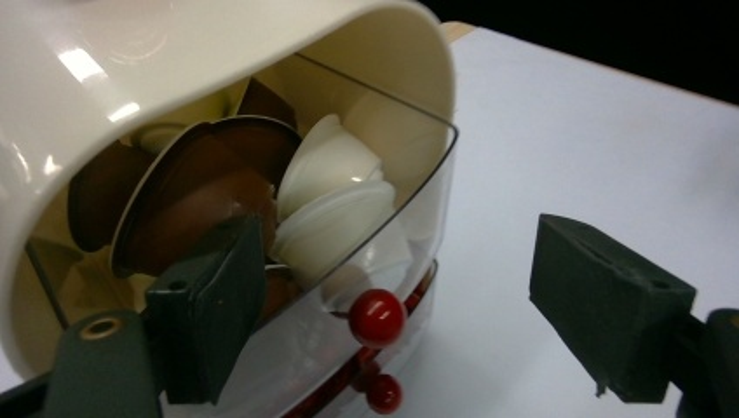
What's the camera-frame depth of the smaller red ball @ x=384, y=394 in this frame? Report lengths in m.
0.169

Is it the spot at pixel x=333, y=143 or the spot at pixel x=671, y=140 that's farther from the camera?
spot at pixel x=671, y=140

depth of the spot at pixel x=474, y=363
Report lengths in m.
0.234

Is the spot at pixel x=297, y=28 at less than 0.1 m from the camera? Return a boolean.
True

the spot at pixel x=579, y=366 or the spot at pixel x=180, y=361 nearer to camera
spot at pixel x=180, y=361

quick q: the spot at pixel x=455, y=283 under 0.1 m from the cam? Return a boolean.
False

